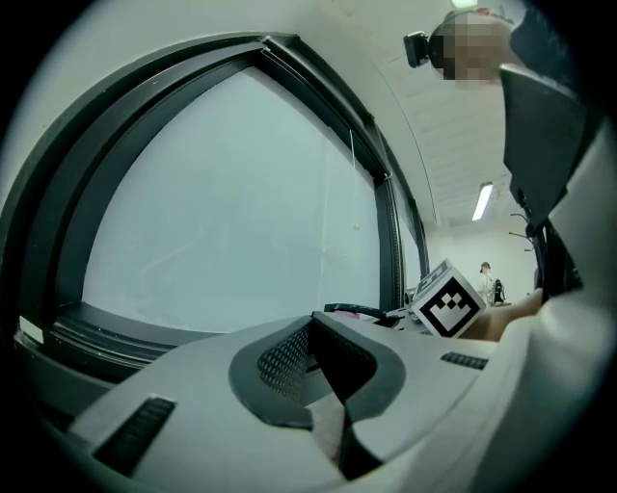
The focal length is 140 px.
Distance of the point at (237, 290) from the lens, in cm? Tell me briefly. 20.0 centimeters, roughly.
Camera-to-point at (196, 248) range, in cm? Tell me briefly. 17.0 centimeters.
Depth of the point at (292, 198) from the viewer, in cm? Answer in a sentence. The point at (292, 198) sits about 31.3 centimeters away.
Which is closest to the camera between the point at (308, 286) and the point at (387, 175)? Answer in a sentence. The nearer one is the point at (308, 286).
How much distance lies between the point at (387, 175) and the point at (196, 248), point to point, in cm? Tell me briefly. About 84.3 centimeters, straight-line.
